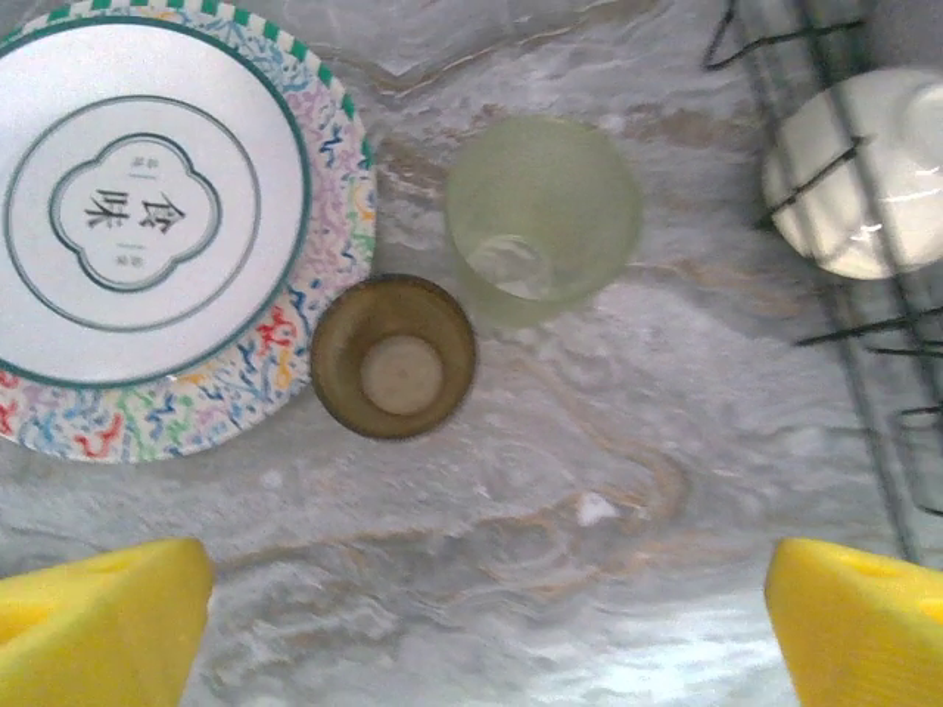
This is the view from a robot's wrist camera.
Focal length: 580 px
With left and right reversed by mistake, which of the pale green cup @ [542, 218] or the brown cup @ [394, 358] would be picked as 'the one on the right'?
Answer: the brown cup
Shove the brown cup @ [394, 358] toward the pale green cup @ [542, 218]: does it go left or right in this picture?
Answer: right
